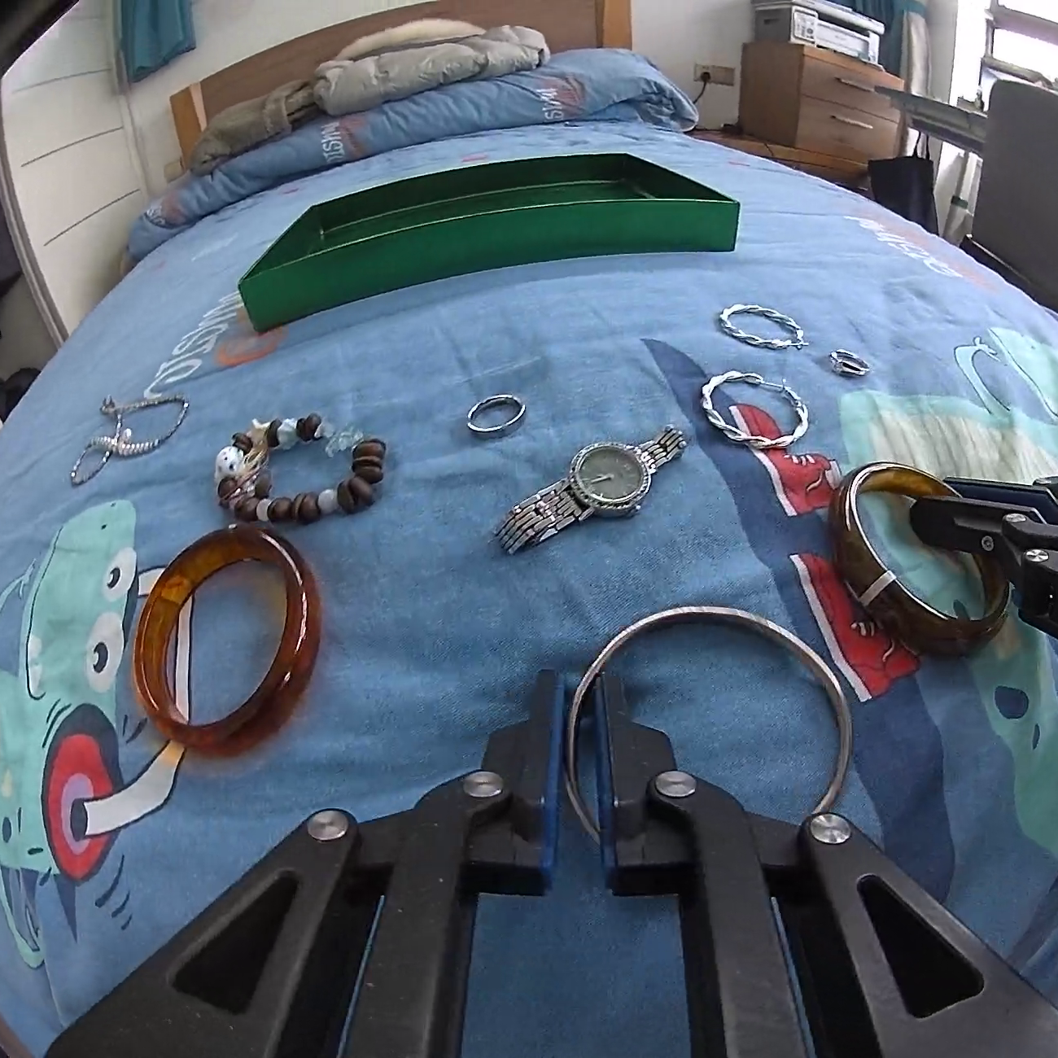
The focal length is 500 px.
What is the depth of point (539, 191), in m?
0.36
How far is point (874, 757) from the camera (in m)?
0.10
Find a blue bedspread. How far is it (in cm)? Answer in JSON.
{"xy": [425, 608], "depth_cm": 13.0}
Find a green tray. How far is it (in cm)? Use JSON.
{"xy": [474, 218], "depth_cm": 21.7}
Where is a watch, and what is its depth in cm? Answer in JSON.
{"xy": [609, 475], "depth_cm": 14.5}
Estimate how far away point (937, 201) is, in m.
1.09
